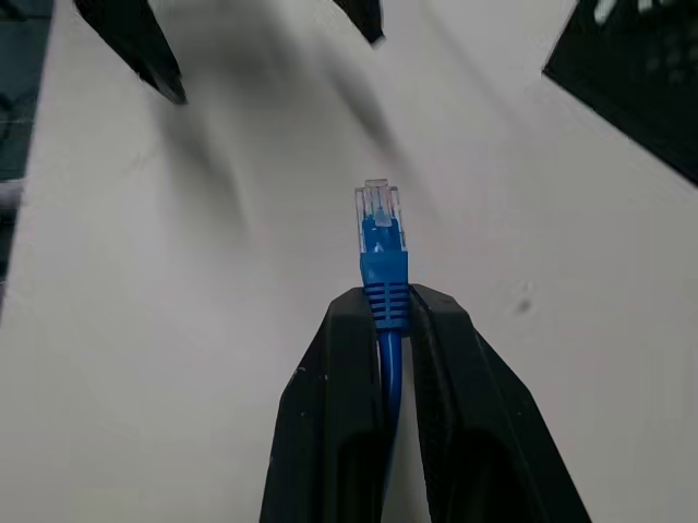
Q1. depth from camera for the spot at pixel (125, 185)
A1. 16.6 cm.

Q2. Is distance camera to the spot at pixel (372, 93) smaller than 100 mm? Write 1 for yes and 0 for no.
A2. 0

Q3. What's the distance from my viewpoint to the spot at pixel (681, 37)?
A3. 16.4 cm.

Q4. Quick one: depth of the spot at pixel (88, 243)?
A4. 15.2 cm.

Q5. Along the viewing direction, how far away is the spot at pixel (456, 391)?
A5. 6.4 cm.

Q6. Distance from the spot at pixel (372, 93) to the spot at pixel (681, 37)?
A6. 12.2 cm.

